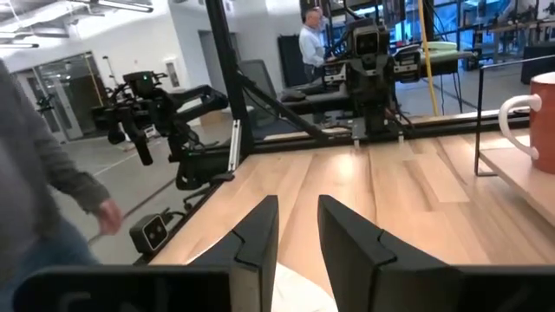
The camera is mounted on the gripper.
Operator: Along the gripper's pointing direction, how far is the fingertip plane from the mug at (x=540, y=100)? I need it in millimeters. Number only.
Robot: 252
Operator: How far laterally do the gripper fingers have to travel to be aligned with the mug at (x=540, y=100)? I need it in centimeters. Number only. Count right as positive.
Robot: +31.5
